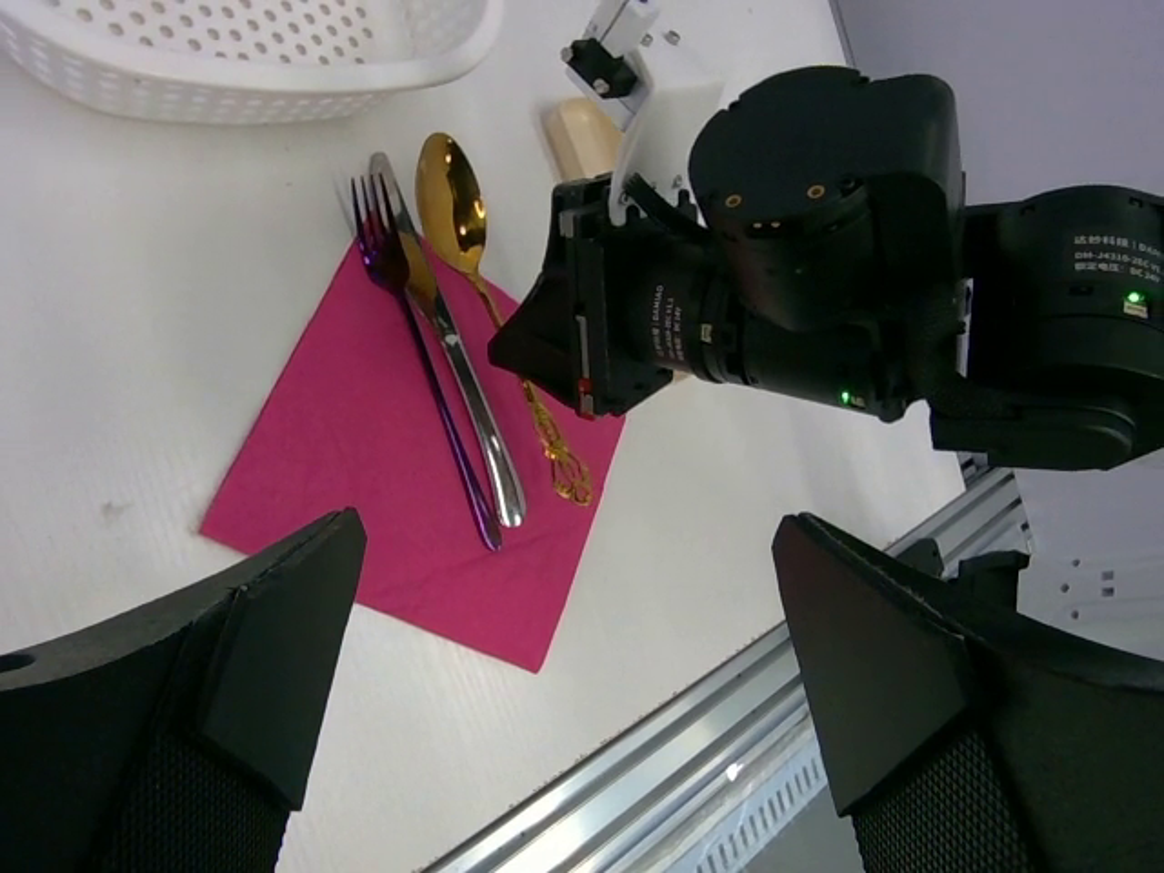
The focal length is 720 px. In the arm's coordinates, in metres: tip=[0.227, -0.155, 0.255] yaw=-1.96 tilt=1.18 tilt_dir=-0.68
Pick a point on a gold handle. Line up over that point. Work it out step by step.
Gold handle: at (571, 477)
Spot straight below the gripper: (284, 567)
Offset right in the image ≈ 0.151 m
Offset up in the image ≈ 0.054 m
Image right, in the arm's axes = (cos(yaw), sin(yaw)) = (cos(-1.96), sin(-1.96)) = (-0.379, -0.925)
Image up, in the arm's axes = (-sin(yaw), cos(yaw)) = (0.925, -0.379)
Move = offset right × image right + offset up × image up = 0.151 × (-0.379, -0.925) + 0.054 × (0.925, -0.379) = (-0.007, -0.160) m
New position = tip + move = (0.227, -0.155) + (-0.007, -0.160) = (0.220, -0.315) m
Length of the move = √((-0.007)² + (-0.160)²) = 0.160 m
Already lined up (within 0.02 m)? 0.160 ≥ 0.02, so no
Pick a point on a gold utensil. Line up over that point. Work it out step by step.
Gold utensil: at (455, 219)
Spot straight below the gripper: (284, 567)
Offset right in the image ≈ 0.051 m
Offset up in the image ≈ 0.169 m
Image right, in the arm's axes = (cos(yaw), sin(yaw)) = (cos(-1.96), sin(-1.96)) = (-0.379, -0.925)
Image up, in the arm's axes = (-sin(yaw), cos(yaw)) = (0.925, -0.379)
Move = offset right × image right + offset up × image up = 0.051 × (-0.379, -0.925) + 0.169 × (0.925, -0.379) = (0.137, -0.111) m
New position = tip + move = (0.227, -0.155) + (0.137, -0.111) = (0.364, -0.266) m
Length of the move = √(0.137² + (-0.111)²) = 0.176 m
Already lined up (within 0.02 m)? 0.176 ≥ 0.02, so no
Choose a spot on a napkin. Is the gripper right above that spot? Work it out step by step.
Napkin: at (346, 435)
Spot straight below the gripper: (284, 567)
Offset right in the image ≈ 0.024 m
Offset up in the image ≈ 0.067 m
Image right, in the arm's axes = (cos(yaw), sin(yaw)) = (cos(-1.96), sin(-1.96)) = (-0.379, -0.925)
Image up, in the arm's axes = (-sin(yaw), cos(yaw)) = (0.925, -0.379)
Move = offset right × image right + offset up × image up = 0.024 × (-0.379, -0.925) + 0.067 × (0.925, -0.379) = (0.053, -0.048) m
New position = tip + move = (0.227, -0.155) + (0.053, -0.048) = (0.280, -0.203) m
Length of the move = √(0.053² + (-0.048)²) = 0.072 m
Lined up (within 0.02 m)? 0.072 ≥ 0.02, so no
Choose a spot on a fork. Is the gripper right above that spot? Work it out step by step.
Fork: at (377, 237)
Spot straight below the gripper: (284, 567)
Offset right in the image ≈ 0.030 m
Offset up in the image ≈ 0.177 m
Image right, in the arm's axes = (cos(yaw), sin(yaw)) = (cos(-1.96), sin(-1.96)) = (-0.379, -0.925)
Image up, in the arm's axes = (-sin(yaw), cos(yaw)) = (0.925, -0.379)
Move = offset right × image right + offset up × image up = 0.030 × (-0.379, -0.925) + 0.177 × (0.925, -0.379) = (0.152, -0.095) m
New position = tip + move = (0.227, -0.155) + (0.152, -0.095) = (0.379, -0.250) m
Length of the move = √(0.152² + (-0.095)²) = 0.179 m
Lined up (within 0.02 m)? 0.179 ≥ 0.02, so no
